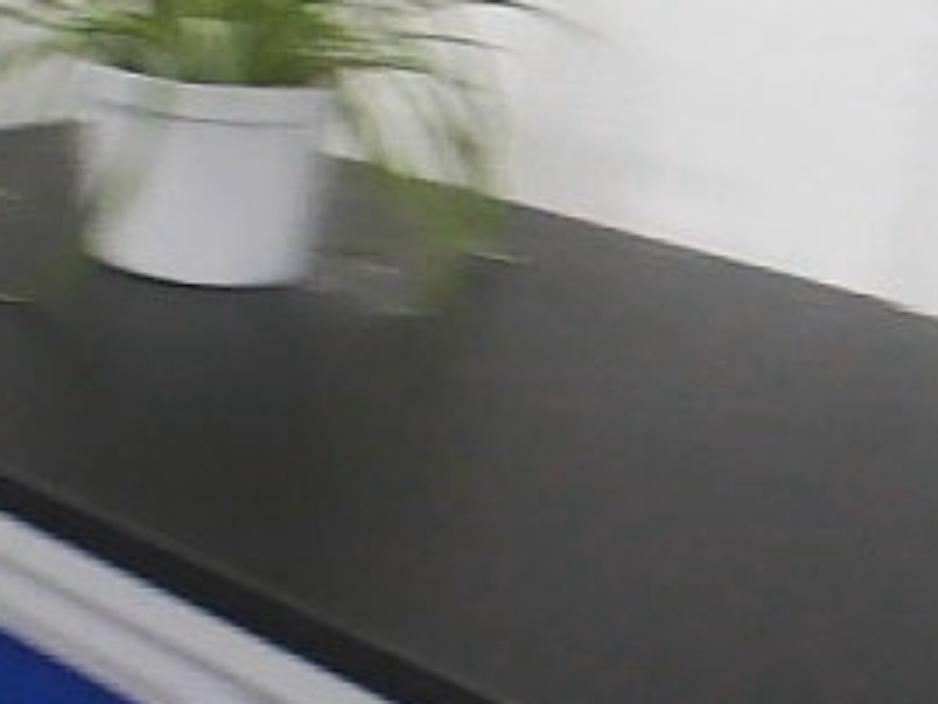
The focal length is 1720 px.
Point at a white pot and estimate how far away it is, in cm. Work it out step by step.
Location: (204, 173)
Edge pixels: (81, 169), (318, 192)
Span in pixels = sqrt((318 - 81)**2 + (192 - 169)**2) = 238 px
True span ~ 15.5 cm
Distance from the camera = focal length * true span / span in pixels = 1720 * 15.5 / 238 = 112.0 cm
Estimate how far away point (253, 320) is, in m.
1.03
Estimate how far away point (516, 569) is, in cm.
74.7
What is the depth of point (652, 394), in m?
0.95
